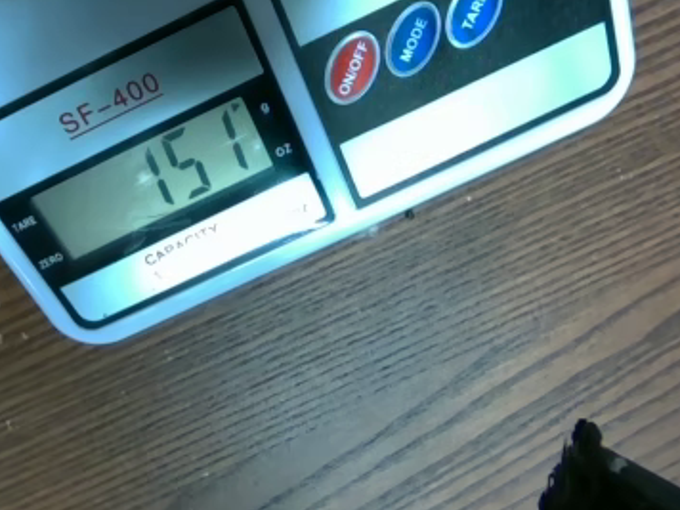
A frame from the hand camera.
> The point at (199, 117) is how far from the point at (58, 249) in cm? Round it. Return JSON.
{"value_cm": 4}
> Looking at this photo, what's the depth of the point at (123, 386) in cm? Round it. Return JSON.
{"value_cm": 17}
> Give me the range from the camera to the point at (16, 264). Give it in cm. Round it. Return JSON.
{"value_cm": 14}
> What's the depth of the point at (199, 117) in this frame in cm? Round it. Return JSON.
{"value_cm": 13}
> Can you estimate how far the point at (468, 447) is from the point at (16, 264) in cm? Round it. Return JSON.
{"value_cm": 14}
